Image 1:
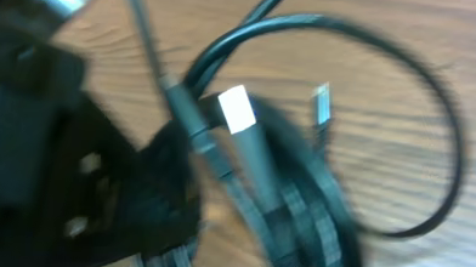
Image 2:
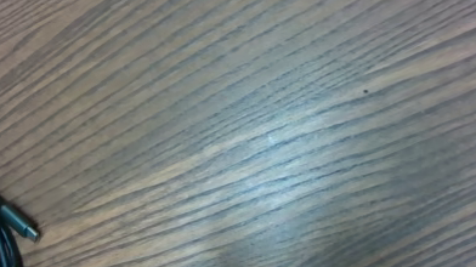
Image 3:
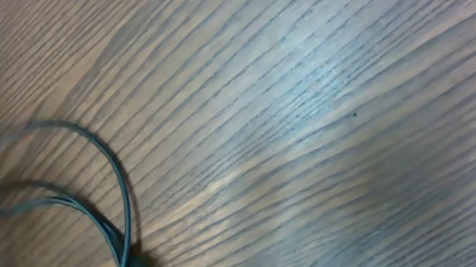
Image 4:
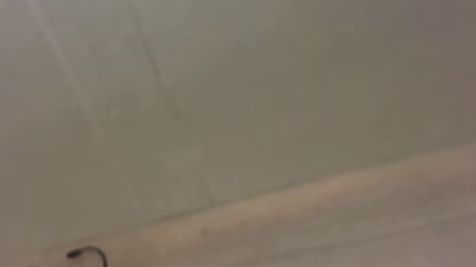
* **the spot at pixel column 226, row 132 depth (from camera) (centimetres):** 64.6
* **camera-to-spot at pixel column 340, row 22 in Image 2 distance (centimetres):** 21.6
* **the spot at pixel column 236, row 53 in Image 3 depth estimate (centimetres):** 24.4
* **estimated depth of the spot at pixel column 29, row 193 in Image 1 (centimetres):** 9.5
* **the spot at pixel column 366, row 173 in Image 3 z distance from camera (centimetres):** 22.6
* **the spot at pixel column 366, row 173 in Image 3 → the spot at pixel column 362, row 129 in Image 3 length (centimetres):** 2.6
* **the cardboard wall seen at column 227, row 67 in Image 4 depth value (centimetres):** 60.3
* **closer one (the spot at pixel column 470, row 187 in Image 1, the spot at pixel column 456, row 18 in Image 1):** spot at pixel column 470, row 187 in Image 1
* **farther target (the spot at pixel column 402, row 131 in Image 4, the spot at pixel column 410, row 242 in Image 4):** spot at pixel column 402, row 131 in Image 4
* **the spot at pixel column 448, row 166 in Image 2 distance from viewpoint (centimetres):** 19.3
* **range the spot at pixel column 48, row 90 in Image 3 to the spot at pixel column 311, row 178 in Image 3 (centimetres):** 19.3
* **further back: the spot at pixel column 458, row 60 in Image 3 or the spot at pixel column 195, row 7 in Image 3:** spot at pixel column 195, row 7 in Image 3
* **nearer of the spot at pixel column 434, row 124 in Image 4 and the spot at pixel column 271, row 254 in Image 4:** spot at pixel column 271, row 254 in Image 4
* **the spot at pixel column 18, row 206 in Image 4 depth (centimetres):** 72.9
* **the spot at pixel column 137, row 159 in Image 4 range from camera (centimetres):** 67.5
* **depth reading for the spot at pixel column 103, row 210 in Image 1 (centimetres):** 13.8
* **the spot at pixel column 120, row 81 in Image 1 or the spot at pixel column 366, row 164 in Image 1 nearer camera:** spot at pixel column 366, row 164 in Image 1
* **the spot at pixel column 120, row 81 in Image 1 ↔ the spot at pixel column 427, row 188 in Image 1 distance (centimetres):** 27.6
